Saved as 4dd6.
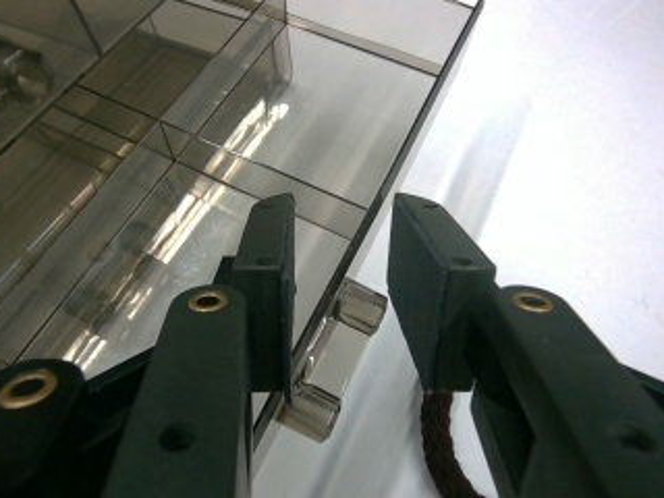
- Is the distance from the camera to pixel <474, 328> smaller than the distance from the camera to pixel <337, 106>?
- Yes.
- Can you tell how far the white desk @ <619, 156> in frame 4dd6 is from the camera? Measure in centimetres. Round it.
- I'd estimate 18 centimeters.
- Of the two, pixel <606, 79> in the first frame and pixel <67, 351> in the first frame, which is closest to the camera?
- Pixel <67, 351> in the first frame is nearer the lens.
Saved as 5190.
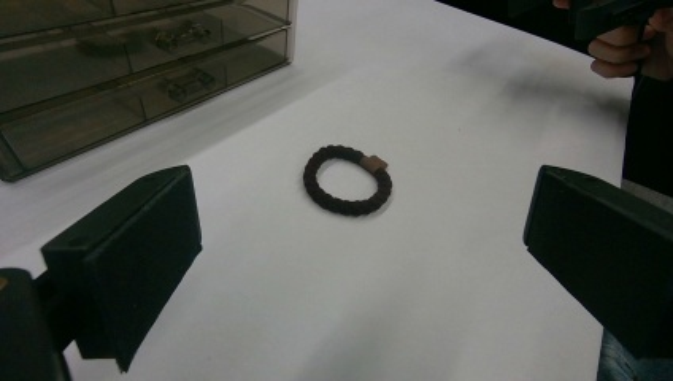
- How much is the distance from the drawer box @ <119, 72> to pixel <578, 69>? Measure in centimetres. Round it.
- The distance is about 55 centimeters.
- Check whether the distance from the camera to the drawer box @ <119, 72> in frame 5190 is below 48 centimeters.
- Yes.
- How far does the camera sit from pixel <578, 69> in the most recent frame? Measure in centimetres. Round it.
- Roughly 47 centimeters from the viewpoint.
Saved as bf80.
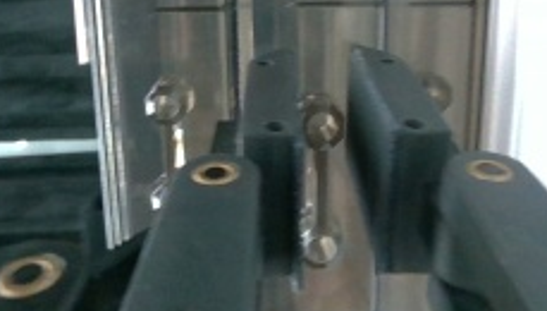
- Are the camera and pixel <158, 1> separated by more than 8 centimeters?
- Yes.
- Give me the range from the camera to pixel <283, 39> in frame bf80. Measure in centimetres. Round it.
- Approximately 13 centimeters.
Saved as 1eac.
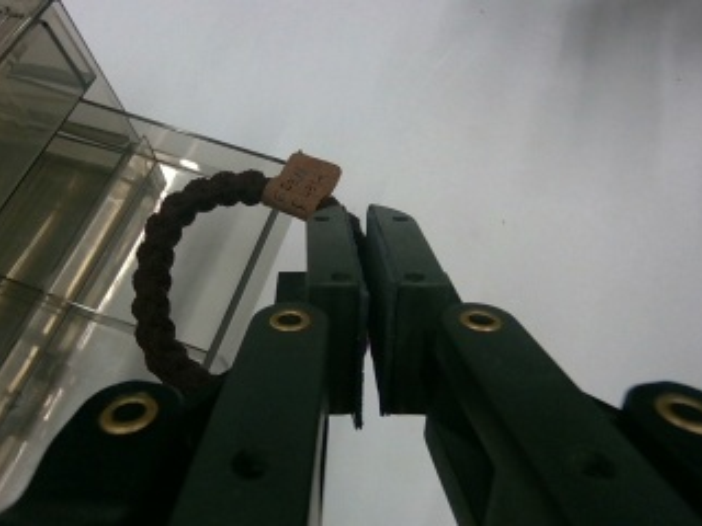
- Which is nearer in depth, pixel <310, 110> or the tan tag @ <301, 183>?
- The tan tag @ <301, 183> is the nearer one.
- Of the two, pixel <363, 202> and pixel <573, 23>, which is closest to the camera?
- Closer: pixel <363, 202>
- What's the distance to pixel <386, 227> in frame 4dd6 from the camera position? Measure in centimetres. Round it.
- 17 centimeters from the camera.
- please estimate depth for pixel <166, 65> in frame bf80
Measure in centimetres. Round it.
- Depth: 13 centimeters.
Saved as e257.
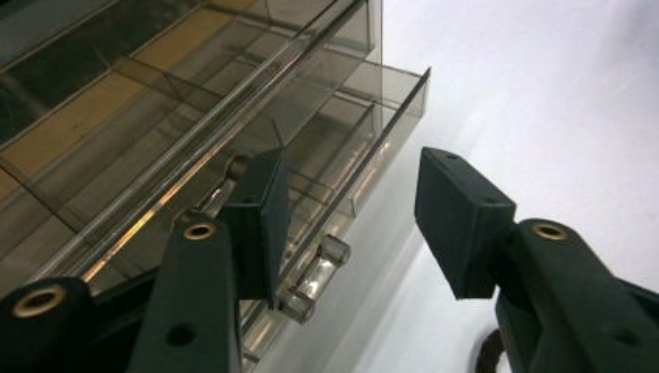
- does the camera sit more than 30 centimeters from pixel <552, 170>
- No.
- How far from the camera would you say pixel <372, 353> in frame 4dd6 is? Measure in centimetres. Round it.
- About 14 centimeters.
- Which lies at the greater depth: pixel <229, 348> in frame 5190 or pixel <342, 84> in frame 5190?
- Pixel <342, 84> in frame 5190 is further.
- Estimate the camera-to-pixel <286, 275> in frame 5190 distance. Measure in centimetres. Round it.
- 17 centimeters.
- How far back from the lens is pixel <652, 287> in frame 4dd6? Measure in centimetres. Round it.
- Roughly 15 centimeters from the viewpoint.
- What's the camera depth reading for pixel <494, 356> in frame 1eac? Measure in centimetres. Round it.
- It's about 7 centimeters away.
